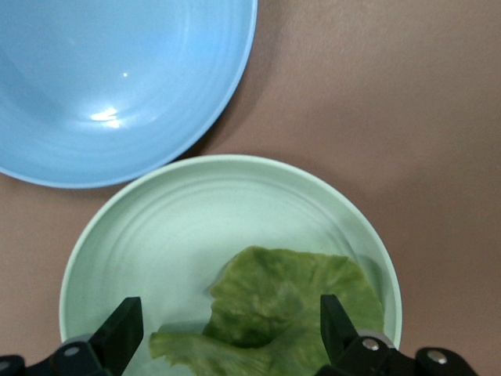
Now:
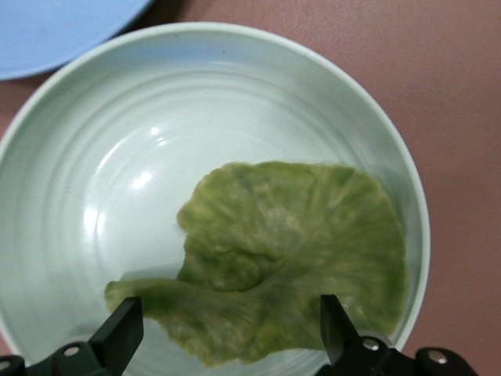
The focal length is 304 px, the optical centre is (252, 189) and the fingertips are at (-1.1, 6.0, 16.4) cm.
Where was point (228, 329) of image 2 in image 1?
out of view
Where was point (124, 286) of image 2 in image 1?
[164, 337]
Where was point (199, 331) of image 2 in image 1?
out of view
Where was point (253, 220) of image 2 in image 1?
[267, 291]
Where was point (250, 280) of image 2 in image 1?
[262, 337]
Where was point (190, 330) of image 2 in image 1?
[214, 375]
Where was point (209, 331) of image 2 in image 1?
out of view
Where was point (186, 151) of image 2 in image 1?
[217, 234]
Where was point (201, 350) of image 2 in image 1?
out of view
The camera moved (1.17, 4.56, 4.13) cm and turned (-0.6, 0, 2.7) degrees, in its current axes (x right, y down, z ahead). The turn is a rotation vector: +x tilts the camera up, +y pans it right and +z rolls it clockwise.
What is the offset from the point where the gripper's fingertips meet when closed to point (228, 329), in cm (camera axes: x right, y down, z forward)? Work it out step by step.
Match in image 1: out of view, so can't triangulate
Depth by eye ≈ 14.4 cm
Right of the camera = (x − centre x) × depth ÷ focal length = (228 − 252) × 14.4 ÷ 304 = -1.1 cm
Down from the camera = (y − centre y) × depth ÷ focal length = (329 − 189) × 14.4 ÷ 304 = 6.6 cm
Offset = (right, down, depth) − fingertips = (-1.1, 6.6, 14.4) − (-1.1, 6.0, 16.4) = (0.0, 0.6, -2.0) cm
Between the fingers? yes
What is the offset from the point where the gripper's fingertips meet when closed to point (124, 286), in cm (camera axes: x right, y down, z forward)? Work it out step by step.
Match in image 1: (164, 337)
Lens distortion: small
Without the rotation = (164, 337) rotated by (0.6, 0, -2.7) degrees = (171, 337)
Shift in y = 337 − 286 = 51 px
Pixels from centre = 337 − 189 = 148 px
Depth = (focal length × move down − pixels from centre × move ahead) ÷ shift = (304 × 4.56 − 148 × 4.13) ÷ 51 = (1386.24 − 611.24) ÷ 51 = 775 ÷ 51 = 15.2 cm
Right of the camera = (x − centre x) × depth ÷ focal length = (124 − 252) × 15.2 ÷ 304 = -6.4 cm
Down from the camera = (y − centre y) × depth ÷ focal length = (286 − 189) × 15.2 ÷ 304 = 4.8 cm
Offset = (right, down, depth) − fingertips = (-6.4, 4.8, 15.2) − (-1.1, 6.0, 16.4) = (-5.3, -1.2, -1.2) cm
Between the fingers? no
